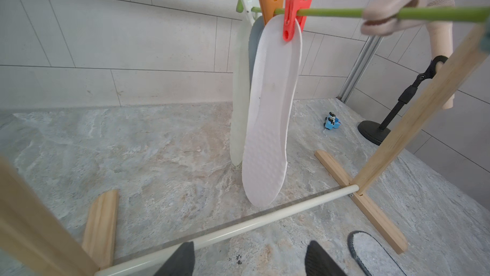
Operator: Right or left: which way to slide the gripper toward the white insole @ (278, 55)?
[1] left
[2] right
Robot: 2
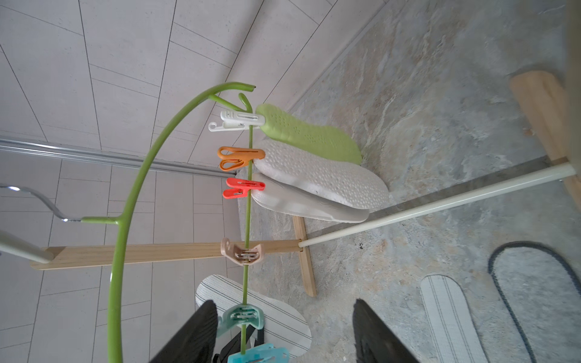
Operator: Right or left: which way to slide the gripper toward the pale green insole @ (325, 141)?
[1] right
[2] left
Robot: 1
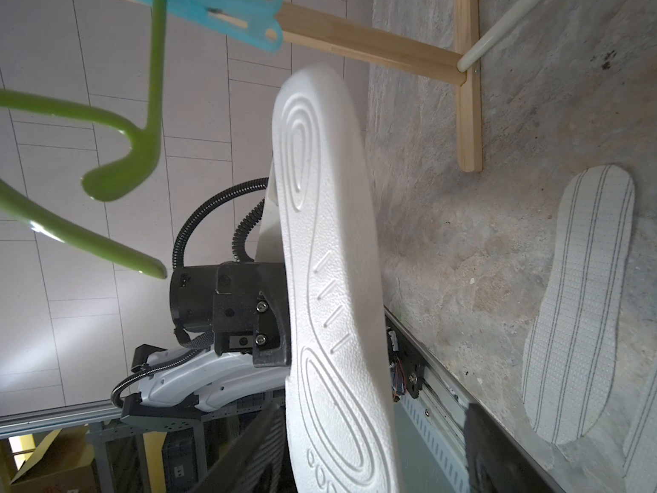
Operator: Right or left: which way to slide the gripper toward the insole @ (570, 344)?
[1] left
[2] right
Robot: 2
